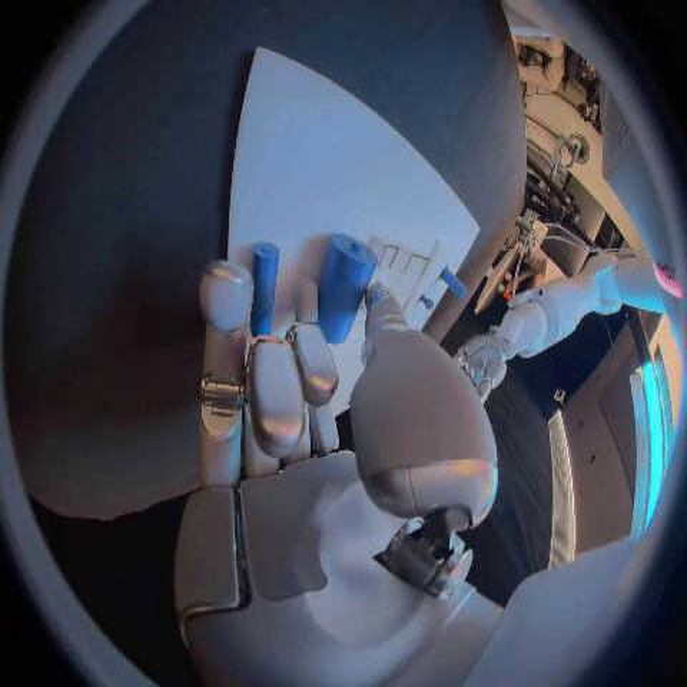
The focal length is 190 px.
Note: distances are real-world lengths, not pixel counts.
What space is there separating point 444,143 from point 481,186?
14.9cm

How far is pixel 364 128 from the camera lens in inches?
3.48

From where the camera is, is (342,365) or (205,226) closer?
(205,226)

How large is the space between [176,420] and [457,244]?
15.77 inches

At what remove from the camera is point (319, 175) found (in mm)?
94

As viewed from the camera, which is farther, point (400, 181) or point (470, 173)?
point (470, 173)

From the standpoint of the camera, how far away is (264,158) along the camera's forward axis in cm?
7.2

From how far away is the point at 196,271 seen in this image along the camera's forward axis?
0.084m

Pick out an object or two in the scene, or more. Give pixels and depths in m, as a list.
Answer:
- short blue cylinder [344, 285]: 0.122 m

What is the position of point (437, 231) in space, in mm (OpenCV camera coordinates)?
(119, -109, 202)

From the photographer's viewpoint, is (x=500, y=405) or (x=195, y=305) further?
(x=500, y=405)

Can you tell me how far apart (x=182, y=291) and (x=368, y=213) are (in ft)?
0.432

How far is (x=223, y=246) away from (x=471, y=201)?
1.026ft

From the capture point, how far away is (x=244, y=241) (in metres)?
0.091

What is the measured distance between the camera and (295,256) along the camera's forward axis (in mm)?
119

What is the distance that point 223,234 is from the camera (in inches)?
3.29

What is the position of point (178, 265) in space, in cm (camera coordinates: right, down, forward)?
(-8.3, -3.2, 7.6)

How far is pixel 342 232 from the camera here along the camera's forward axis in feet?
0.425
